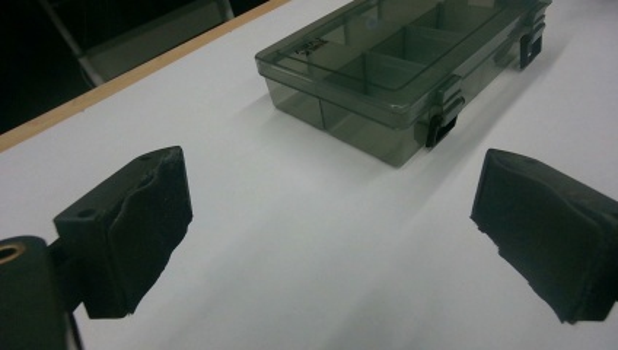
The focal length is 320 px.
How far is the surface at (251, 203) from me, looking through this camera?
Close to 19.7 centimetres.
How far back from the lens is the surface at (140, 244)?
It's roughly 7.1 centimetres from the lens.
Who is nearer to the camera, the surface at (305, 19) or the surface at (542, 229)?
The nearer one is the surface at (542, 229).
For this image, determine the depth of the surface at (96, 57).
Approximately 136.3 centimetres.
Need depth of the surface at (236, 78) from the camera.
32.1 centimetres.
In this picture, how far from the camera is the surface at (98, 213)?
6.2 centimetres, roughly.
